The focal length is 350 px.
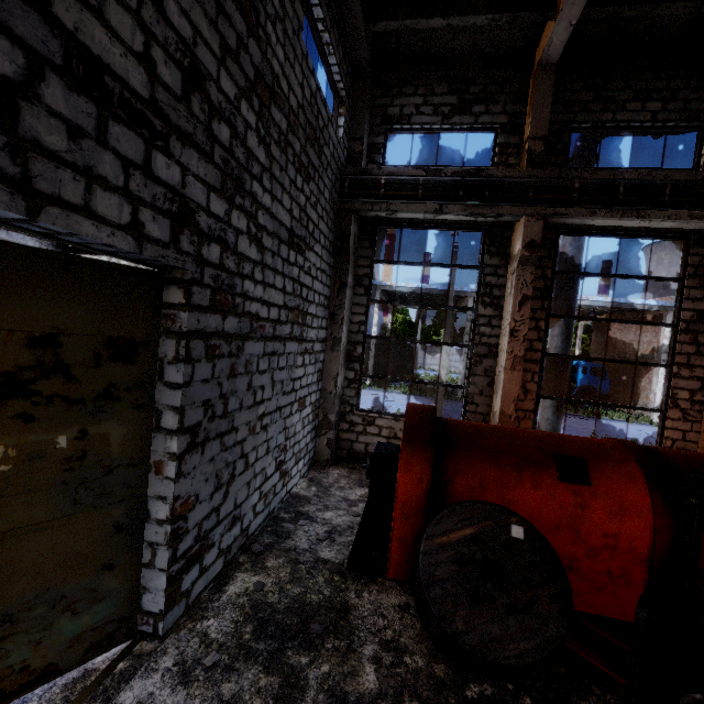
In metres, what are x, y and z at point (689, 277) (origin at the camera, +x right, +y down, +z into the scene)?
(7.80, -1.72, 8.14)

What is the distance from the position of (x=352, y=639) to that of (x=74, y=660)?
2.75 meters

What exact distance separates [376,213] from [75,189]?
23.9ft

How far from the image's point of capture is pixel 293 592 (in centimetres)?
462

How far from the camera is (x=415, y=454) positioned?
5000mm

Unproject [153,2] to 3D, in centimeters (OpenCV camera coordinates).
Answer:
(-154, -271, 273)

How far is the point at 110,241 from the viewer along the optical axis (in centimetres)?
259

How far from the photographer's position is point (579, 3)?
6.70m

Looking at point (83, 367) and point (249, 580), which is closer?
point (83, 367)

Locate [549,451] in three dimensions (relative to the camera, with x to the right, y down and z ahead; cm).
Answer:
(287, 145, 512)

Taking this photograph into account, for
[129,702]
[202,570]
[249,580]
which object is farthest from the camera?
[249,580]

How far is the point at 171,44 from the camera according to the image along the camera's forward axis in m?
2.95

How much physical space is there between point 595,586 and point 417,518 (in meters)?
2.43

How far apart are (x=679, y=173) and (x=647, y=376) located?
2531 centimetres

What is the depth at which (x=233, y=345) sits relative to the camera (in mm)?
4480

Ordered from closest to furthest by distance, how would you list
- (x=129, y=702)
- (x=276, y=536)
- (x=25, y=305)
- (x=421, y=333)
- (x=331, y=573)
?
(x=25, y=305) → (x=129, y=702) → (x=331, y=573) → (x=276, y=536) → (x=421, y=333)

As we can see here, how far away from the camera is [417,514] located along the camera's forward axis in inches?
189

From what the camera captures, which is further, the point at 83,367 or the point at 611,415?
the point at 611,415

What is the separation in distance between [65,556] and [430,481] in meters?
4.03

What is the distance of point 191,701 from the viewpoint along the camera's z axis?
3197 millimetres

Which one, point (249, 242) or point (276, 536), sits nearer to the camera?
point (249, 242)

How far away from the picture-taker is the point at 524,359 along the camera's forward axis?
884cm

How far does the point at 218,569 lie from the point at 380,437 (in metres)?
5.50
